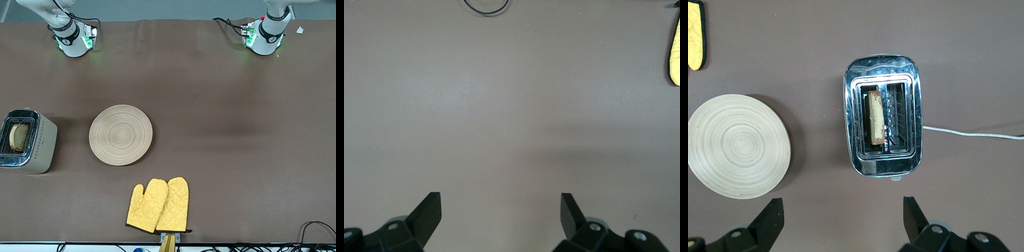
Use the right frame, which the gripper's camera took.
The lateral and vertical move bringing the gripper in line with the toast at 875,118 is 48mm to the right and 51mm up.
The in-plane displacement between the gripper axis and the toaster at 853,126 amounts to 5mm to the right and 31mm up.
The gripper's remaining advance to be level with the toast at 875,118 is 216mm.
In camera coordinates, the toaster at 853,126 has a depth of 412mm.
